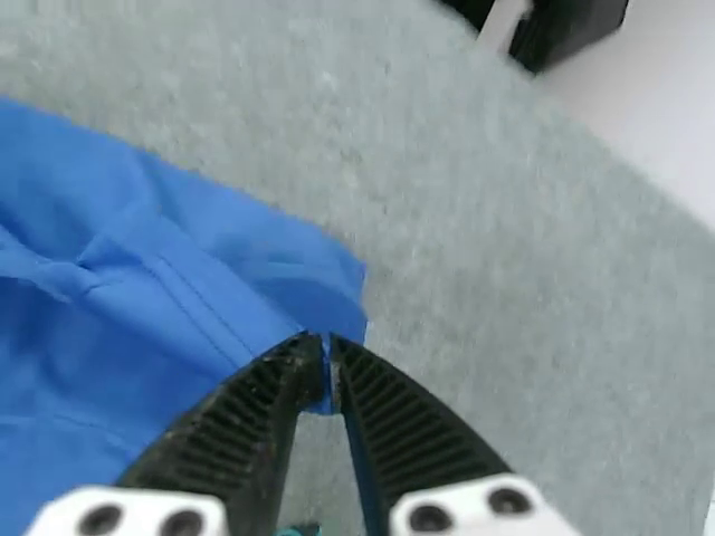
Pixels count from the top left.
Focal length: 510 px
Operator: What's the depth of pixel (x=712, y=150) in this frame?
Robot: 54.9 cm
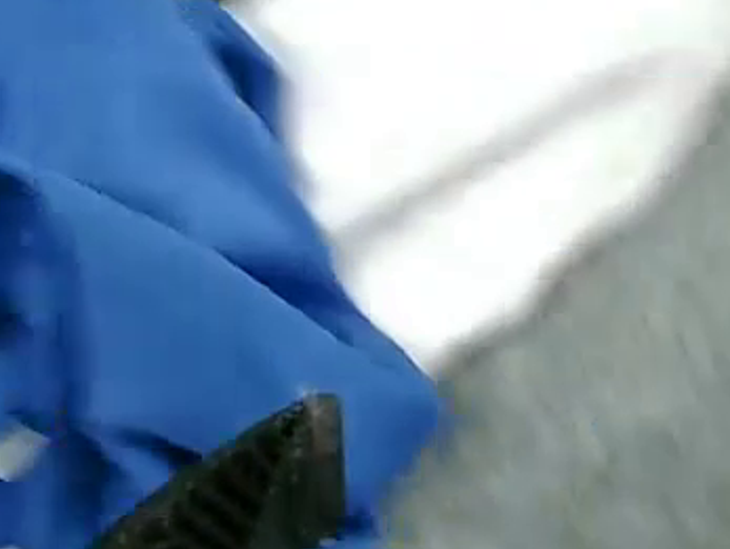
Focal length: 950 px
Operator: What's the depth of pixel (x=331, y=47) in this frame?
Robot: 31.1 cm
